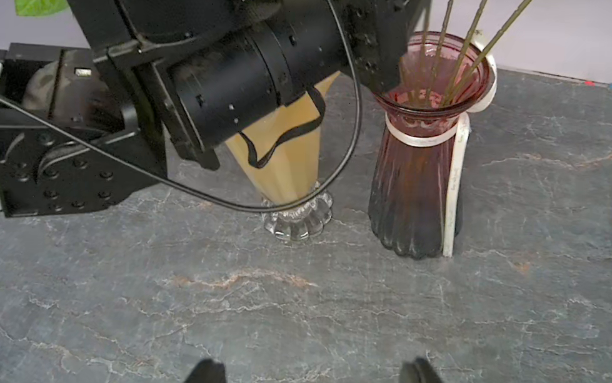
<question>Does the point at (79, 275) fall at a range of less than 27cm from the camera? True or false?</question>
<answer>False.</answer>
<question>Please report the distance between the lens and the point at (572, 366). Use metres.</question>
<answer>Around 0.40m.</answer>
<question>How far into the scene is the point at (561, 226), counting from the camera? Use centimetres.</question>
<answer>I'd estimate 48cm.</answer>
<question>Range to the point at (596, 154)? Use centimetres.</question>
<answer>53cm, roughly.</answer>
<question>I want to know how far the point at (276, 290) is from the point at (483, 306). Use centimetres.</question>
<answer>Approximately 22cm.</answer>
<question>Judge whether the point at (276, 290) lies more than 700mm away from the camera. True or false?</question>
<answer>False.</answer>
